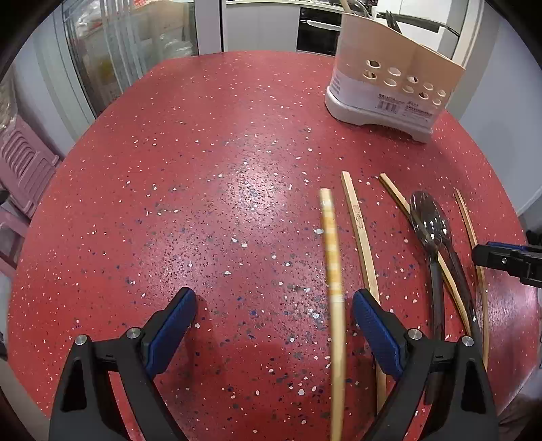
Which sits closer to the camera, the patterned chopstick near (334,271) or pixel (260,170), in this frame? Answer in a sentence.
The patterned chopstick near (334,271) is closer to the camera.
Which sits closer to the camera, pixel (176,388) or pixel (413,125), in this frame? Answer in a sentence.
Pixel (176,388) is closer to the camera.
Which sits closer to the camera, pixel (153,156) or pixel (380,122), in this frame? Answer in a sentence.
Pixel (153,156) is closer to the camera.
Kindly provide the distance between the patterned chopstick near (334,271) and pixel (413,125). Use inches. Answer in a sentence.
That's roughly 9in.
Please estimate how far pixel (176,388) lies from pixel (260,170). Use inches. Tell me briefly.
Close to 7in.
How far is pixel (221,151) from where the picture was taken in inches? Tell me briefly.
Roughly 7in from the viewpoint.
